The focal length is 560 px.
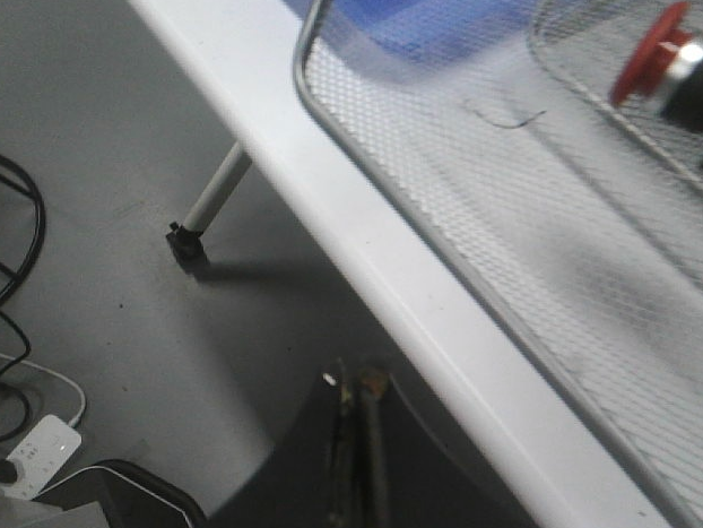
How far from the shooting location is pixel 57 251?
1.115 metres

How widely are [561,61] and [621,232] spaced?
120 millimetres

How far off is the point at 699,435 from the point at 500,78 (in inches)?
8.18

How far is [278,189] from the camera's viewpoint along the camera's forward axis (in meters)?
0.284

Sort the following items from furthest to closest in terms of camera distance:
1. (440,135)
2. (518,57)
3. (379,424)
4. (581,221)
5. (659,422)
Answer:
(518,57) > (440,135) > (581,221) > (659,422) > (379,424)

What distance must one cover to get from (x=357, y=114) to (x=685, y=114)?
165mm

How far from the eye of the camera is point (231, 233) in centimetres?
115.9

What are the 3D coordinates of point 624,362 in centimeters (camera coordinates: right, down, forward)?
(11.7, 4.2, 24.3)

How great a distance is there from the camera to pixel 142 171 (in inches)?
47.95

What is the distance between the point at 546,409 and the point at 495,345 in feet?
0.105

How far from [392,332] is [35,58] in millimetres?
1465

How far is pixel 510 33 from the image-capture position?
1.109ft

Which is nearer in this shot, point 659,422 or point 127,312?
point 659,422

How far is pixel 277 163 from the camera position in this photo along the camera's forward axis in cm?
28.6

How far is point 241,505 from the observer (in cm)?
6.8

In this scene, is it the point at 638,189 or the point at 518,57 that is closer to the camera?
the point at 638,189

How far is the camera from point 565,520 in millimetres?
213

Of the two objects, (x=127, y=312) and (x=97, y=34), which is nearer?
(x=127, y=312)

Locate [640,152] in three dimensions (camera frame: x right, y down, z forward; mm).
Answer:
(156, -61, 304)

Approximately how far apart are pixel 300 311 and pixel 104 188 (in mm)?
511

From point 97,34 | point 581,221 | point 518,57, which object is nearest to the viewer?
point 581,221

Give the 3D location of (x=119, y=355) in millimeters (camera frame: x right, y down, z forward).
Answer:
(-423, 167, 1020)

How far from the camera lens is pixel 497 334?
24.6cm
